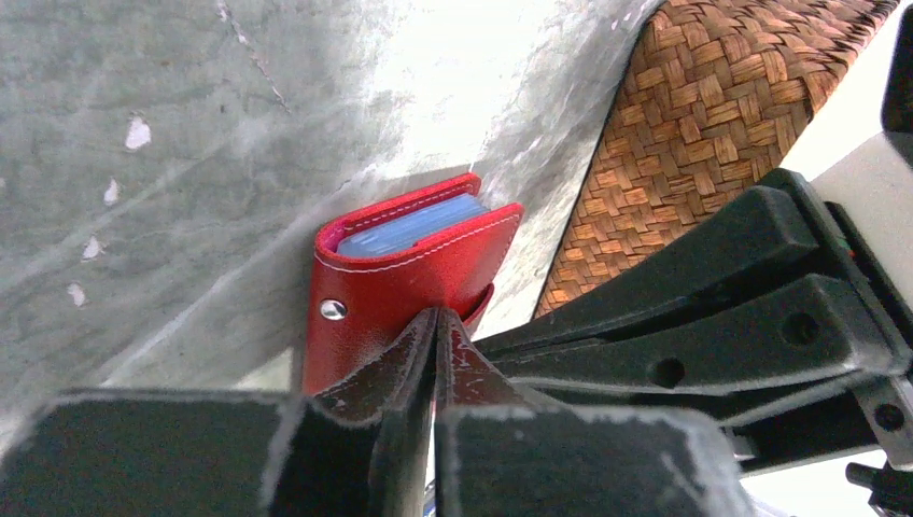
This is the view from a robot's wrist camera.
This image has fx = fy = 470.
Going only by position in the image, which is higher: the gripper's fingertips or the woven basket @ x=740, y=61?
In the image, the woven basket @ x=740, y=61 appears higher than the gripper's fingertips.
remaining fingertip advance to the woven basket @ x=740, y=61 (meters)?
Looks like 0.100 m.
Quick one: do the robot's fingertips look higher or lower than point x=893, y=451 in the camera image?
The robot's fingertips are higher in the camera image.
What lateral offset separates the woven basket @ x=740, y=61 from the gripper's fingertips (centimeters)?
It comes to 12.0 cm to the right.
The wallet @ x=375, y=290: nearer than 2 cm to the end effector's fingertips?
No.
